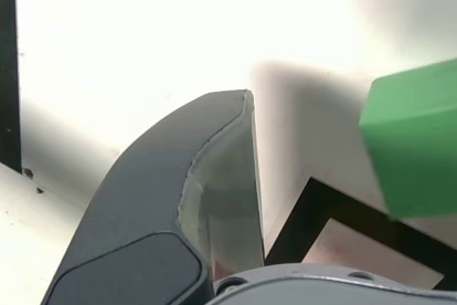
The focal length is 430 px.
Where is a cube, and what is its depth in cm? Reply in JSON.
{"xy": [429, 122], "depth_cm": 13.2}
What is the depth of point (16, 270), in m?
0.364
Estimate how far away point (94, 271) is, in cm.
7.1
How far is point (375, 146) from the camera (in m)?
0.142
